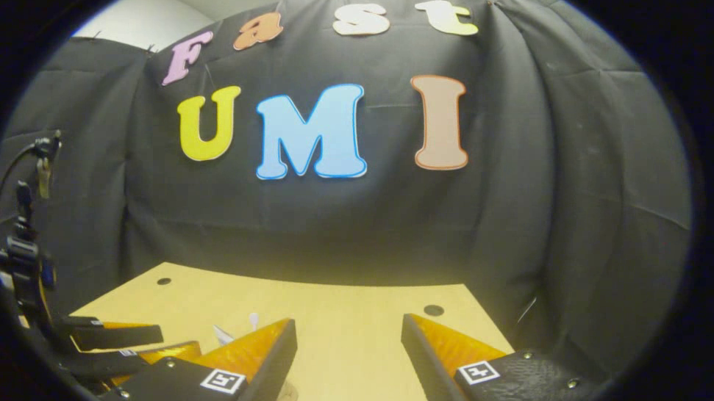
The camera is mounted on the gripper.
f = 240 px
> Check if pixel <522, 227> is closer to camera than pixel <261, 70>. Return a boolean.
true
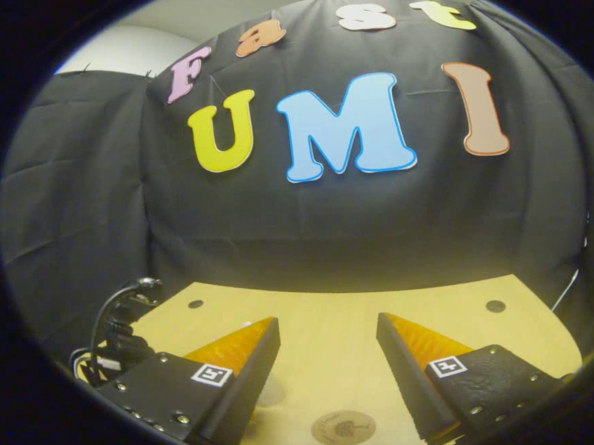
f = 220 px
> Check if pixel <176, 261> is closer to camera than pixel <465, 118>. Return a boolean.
false
